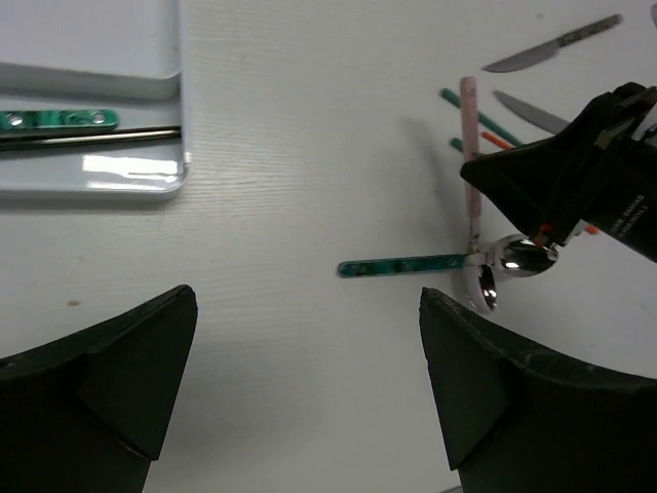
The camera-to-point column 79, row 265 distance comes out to 26.6cm.
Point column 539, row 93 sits 43.7cm from the camera.
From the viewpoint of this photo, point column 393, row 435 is 35.8cm away.
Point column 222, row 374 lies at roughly 30.1cm from the camera.
